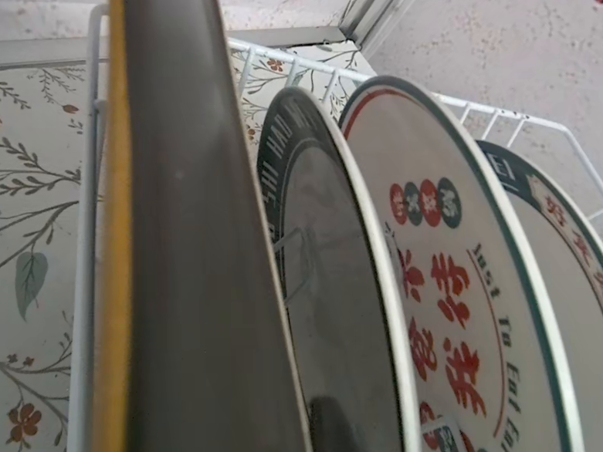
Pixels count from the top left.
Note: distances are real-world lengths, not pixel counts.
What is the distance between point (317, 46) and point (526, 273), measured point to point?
~40.8 centimeters
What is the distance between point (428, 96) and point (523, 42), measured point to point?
~38.2 centimeters
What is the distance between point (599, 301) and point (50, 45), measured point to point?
~33.9 centimeters
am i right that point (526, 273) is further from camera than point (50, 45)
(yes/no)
no
